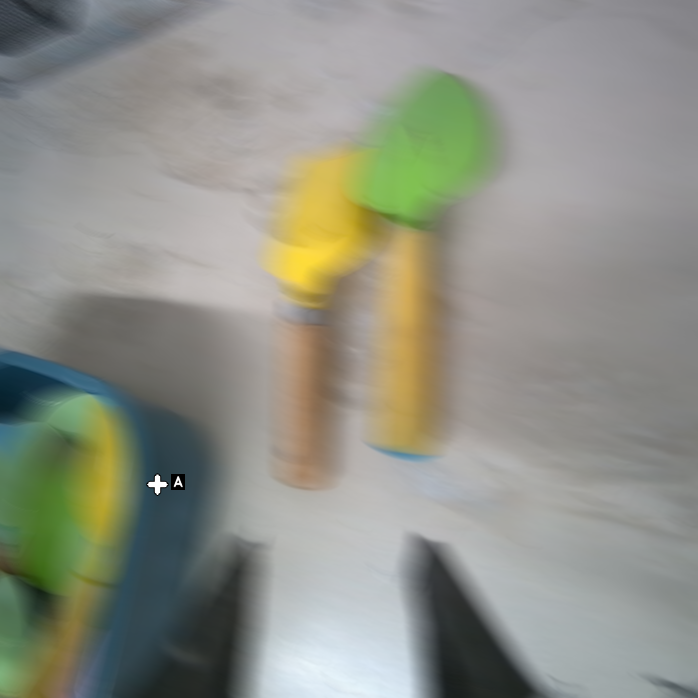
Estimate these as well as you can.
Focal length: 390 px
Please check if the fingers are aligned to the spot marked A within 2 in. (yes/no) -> no
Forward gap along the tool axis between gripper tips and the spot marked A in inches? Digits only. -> 3.0
